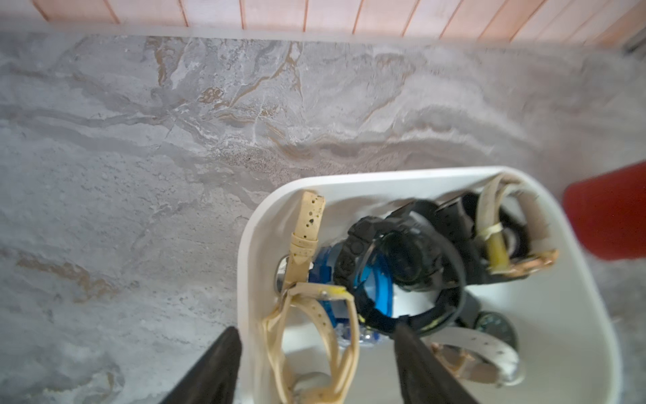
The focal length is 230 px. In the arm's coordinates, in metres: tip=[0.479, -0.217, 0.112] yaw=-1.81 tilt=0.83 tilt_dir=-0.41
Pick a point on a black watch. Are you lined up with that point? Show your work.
Black watch: at (402, 259)
Going straight down, the gripper lands at: (296, 315)
Gap right in the picture ≈ 0.073 m
Gap up in the picture ≈ 0.037 m
Picture right, in the arm's axes = (cos(yaw), sin(yaw)) = (cos(-1.81), sin(-1.81)) = (-0.237, -0.972)
Picture up, in the arm's axes = (-sin(yaw), cos(yaw)) = (0.972, -0.237)
Move = gap right × picture right + gap up × picture up = 0.073 × (-0.237, -0.972) + 0.037 × (0.972, -0.237) = (0.019, -0.080) m
New position = tip + move = (0.479, -0.217) + (0.019, -0.080) = (0.498, -0.297) m
Distance to move = √(0.019² + (-0.080)²) = 0.082 m
Lined up (within 0.02 m)? 0.082 ≥ 0.02, so no
